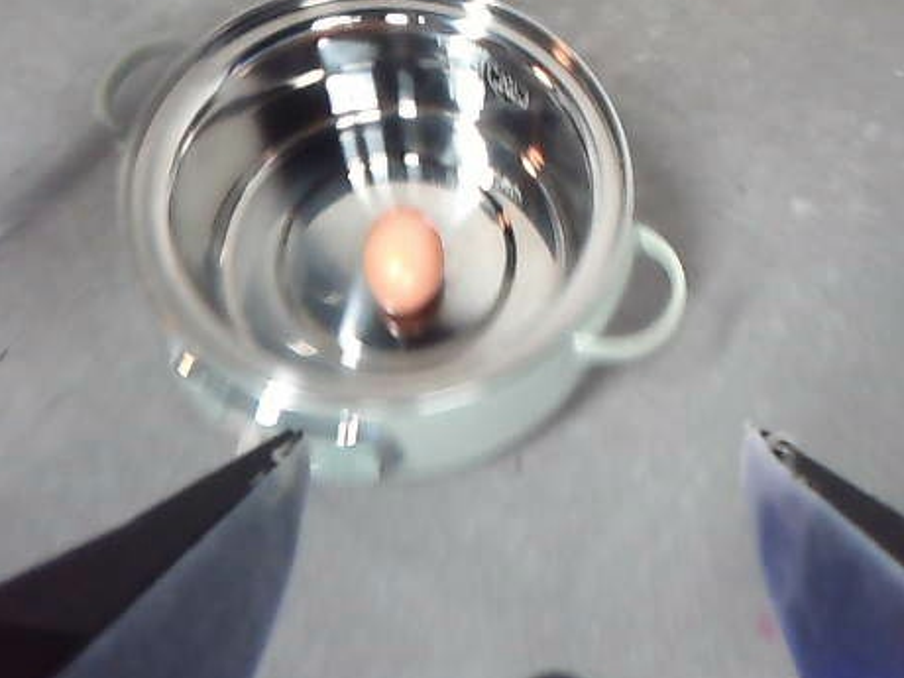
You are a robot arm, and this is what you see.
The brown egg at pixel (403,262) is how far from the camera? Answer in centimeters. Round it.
Its depth is about 45 centimeters.

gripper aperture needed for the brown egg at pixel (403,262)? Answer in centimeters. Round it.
4 centimeters or so.

